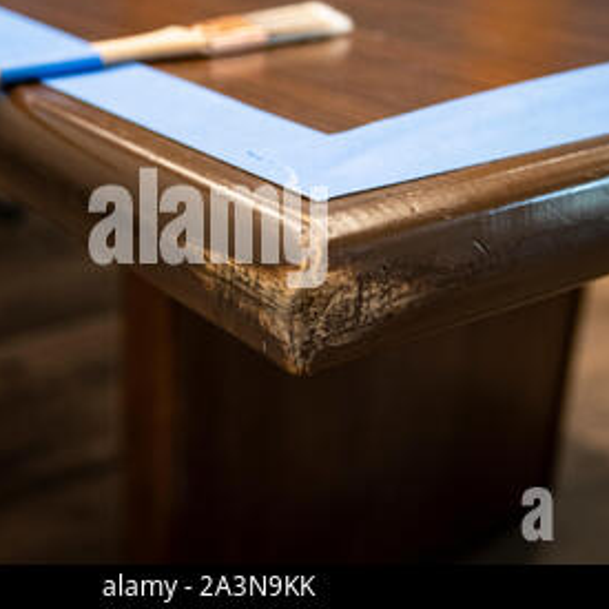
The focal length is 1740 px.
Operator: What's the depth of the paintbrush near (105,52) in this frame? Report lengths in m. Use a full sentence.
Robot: The camera is separated from the paintbrush near (105,52) by 0.765 meters.
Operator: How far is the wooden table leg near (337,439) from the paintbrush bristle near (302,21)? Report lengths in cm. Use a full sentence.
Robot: distance from the wooden table leg near (337,439) to the paintbrush bristle near (302,21) is roughly 37.4 centimeters
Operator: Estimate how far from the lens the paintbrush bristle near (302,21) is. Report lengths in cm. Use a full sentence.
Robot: The camera sees the paintbrush bristle near (302,21) at a depth of 81.6 centimeters.
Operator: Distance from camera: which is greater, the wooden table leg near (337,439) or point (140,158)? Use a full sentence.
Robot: Comparing how far the wooden table leg near (337,439) and point (140,158) are from the camera, the farther is the wooden table leg near (337,439).
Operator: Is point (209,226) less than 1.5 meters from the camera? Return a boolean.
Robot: true
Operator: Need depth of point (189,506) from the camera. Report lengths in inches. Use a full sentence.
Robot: From where the picture was taken, point (189,506) is about 41.0 inches away.
